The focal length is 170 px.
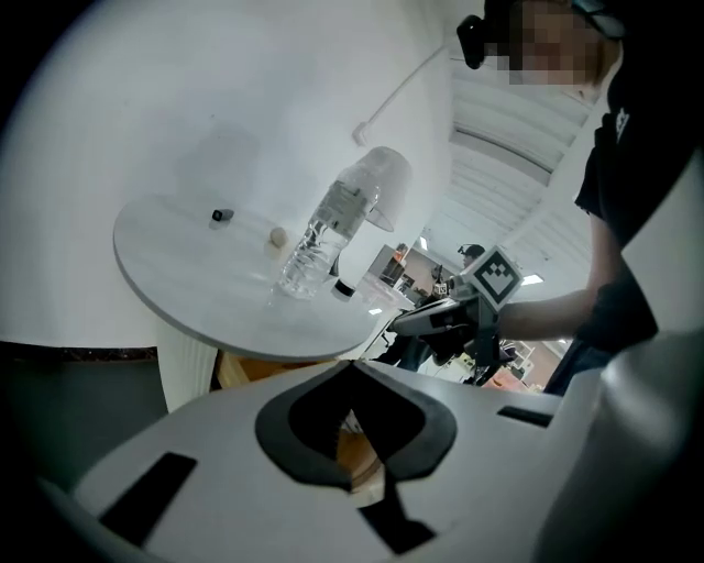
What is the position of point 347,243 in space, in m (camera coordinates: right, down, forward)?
(-0.003, -0.050, 0.217)

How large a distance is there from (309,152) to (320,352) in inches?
27.31

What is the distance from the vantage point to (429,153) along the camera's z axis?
1150 mm

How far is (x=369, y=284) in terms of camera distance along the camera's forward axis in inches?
27.07

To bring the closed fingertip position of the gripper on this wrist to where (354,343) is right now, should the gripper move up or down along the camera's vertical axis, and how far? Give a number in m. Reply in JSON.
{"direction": "down", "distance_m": 0.026}

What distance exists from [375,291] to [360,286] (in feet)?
0.343

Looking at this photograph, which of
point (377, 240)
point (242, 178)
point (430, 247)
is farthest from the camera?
point (430, 247)

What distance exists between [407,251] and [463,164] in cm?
137.3

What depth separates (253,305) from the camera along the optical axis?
6.04 inches

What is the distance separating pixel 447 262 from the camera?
15.900 feet

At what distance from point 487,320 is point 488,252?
0.088 m

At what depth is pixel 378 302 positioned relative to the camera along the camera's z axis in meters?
0.499

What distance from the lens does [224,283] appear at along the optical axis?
15.2 cm

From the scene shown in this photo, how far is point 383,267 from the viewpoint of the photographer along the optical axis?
152.5 cm

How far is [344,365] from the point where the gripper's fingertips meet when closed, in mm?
16

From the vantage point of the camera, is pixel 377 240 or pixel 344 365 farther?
pixel 377 240

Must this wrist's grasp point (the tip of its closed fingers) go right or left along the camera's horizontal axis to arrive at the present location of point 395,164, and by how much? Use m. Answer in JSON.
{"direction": "right", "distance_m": 0.104}

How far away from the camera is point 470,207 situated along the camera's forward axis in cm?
222.6

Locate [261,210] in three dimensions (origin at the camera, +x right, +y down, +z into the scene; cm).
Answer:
(-32.8, -26.3, 54.9)

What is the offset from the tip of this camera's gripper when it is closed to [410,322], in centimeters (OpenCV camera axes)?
(7.5, 0.4, 10.5)

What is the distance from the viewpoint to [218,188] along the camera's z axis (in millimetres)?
391

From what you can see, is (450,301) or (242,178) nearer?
(450,301)

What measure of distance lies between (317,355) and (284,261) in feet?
0.761

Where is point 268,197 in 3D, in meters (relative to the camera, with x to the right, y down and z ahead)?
(-0.297, -0.309, 0.540)

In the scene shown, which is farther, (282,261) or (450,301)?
(282,261)

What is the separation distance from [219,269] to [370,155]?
1.357 ft

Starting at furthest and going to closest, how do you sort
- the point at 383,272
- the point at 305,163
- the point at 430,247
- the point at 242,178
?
the point at 430,247 > the point at 383,272 > the point at 305,163 > the point at 242,178
